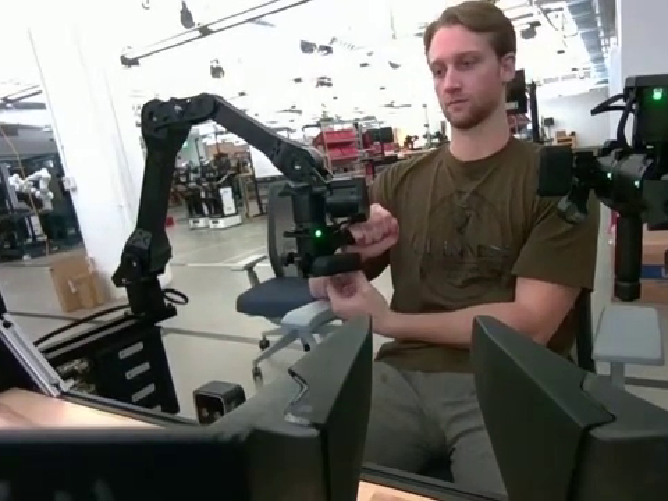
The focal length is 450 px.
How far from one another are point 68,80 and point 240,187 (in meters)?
1.597

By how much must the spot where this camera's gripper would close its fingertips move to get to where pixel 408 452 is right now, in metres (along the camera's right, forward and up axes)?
(0.084, 0.512, -0.264)

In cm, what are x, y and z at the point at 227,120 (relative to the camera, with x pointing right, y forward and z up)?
(-15.5, 68.8, 19.2)

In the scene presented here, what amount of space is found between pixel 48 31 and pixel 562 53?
13.332 feet

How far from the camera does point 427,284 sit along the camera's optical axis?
70.5 centimetres

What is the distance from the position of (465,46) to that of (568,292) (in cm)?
37.6

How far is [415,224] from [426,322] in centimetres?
16.1

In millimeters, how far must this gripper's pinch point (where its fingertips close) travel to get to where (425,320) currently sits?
559

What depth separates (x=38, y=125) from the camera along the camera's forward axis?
14.101ft

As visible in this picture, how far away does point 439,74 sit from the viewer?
0.668 m

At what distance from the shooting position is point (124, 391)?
794 millimetres

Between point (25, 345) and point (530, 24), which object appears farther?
point (530, 24)

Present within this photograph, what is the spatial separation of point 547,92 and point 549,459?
4568 mm

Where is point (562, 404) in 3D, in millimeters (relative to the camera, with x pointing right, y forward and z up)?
(33, 61, -22)

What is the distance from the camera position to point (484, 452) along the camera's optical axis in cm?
55.6

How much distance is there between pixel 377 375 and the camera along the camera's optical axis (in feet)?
2.334

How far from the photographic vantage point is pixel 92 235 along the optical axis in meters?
3.661

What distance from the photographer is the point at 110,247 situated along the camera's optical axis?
3.651m

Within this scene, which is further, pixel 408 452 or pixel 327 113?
pixel 327 113

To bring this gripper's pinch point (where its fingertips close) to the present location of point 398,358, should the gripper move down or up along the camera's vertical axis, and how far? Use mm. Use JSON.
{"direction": "down", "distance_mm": 152}

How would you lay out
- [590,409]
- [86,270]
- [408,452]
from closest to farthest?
[590,409] → [408,452] → [86,270]

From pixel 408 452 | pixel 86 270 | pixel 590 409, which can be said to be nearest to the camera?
pixel 590 409

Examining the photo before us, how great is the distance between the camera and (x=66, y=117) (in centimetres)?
346.9

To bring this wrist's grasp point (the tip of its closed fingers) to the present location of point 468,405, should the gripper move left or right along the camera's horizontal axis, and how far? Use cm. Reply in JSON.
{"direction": "right", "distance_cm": 16.7}

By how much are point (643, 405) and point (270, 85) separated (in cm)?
458.7

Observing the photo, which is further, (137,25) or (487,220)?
(137,25)

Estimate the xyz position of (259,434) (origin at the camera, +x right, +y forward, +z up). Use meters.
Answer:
(-0.006, 0.037, -0.015)
